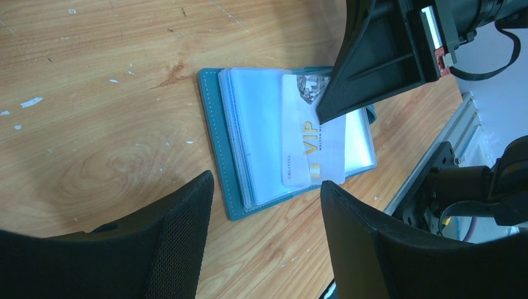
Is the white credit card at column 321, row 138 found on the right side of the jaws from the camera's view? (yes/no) Yes.
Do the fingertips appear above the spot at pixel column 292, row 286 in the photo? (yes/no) Yes.
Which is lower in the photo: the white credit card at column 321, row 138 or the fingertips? The fingertips.
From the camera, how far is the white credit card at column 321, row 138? 21.6 centimeters.
